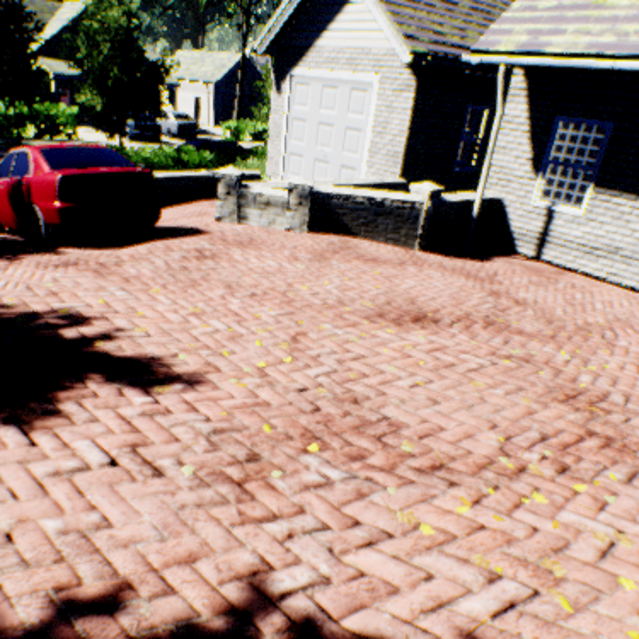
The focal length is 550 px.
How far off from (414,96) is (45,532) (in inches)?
476

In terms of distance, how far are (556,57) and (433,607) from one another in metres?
8.98

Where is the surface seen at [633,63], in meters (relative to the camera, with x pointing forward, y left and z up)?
(8.18, -4.36, 3.54)

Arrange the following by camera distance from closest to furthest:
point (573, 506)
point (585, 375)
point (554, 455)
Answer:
point (573, 506), point (554, 455), point (585, 375)

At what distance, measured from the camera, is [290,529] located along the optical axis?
130 inches

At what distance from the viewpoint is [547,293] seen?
9.10 m

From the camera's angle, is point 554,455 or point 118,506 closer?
point 118,506

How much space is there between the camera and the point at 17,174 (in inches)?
360

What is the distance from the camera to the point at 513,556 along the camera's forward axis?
3.40m

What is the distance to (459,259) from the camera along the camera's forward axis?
10.3 m

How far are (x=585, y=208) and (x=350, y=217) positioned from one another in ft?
13.9

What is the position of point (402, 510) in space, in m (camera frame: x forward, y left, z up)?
(3.61, -0.55, -1.29)

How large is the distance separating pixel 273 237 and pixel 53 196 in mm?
3556

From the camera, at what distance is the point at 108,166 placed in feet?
29.2

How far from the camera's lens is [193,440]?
4.00 m

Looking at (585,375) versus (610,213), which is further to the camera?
(610,213)

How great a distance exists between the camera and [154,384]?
467 centimetres

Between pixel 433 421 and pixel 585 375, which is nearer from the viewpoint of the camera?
pixel 433 421

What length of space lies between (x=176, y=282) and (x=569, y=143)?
7.93 m

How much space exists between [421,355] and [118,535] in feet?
12.4

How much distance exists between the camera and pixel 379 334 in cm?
626

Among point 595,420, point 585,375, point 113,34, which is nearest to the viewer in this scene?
point 595,420

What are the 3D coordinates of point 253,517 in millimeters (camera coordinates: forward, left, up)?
(3346, 424, -1257)
